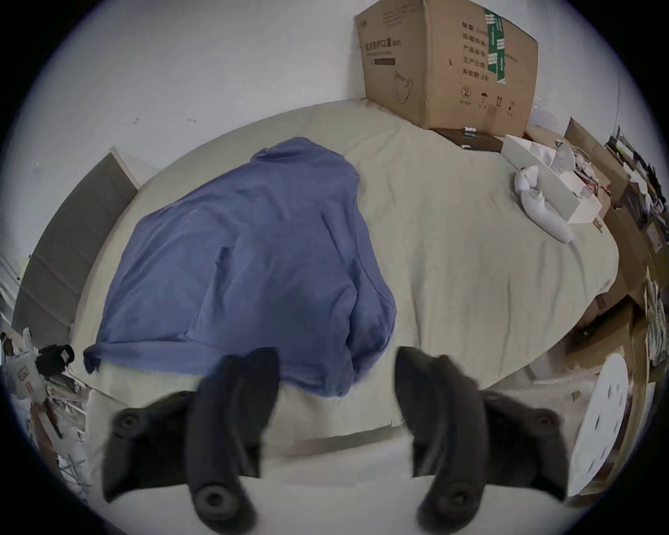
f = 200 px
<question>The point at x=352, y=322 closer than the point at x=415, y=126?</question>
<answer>Yes</answer>
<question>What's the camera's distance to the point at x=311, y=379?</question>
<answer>0.164 m</answer>
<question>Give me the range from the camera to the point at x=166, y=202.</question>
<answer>0.455 m</answer>
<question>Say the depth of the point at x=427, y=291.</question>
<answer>0.196 m</answer>
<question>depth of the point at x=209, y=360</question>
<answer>0.184 m</answer>
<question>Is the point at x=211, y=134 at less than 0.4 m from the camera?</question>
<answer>No</answer>
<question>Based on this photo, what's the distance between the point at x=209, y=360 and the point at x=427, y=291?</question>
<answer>0.258 m</answer>
